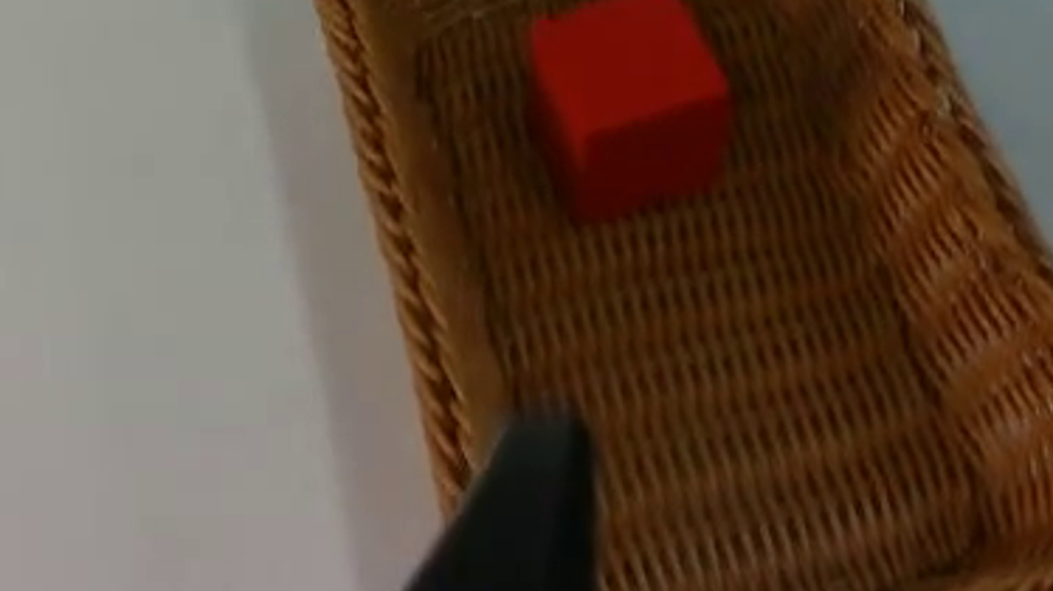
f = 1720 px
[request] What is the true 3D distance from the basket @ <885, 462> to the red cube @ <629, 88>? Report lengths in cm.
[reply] I get 13.2 centimeters.
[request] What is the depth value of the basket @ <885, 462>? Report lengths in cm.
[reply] It's roughly 50.3 centimeters from the lens.
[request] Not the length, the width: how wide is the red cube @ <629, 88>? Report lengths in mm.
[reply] 62 millimeters
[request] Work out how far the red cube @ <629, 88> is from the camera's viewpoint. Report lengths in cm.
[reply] Depth: 51.6 centimeters.
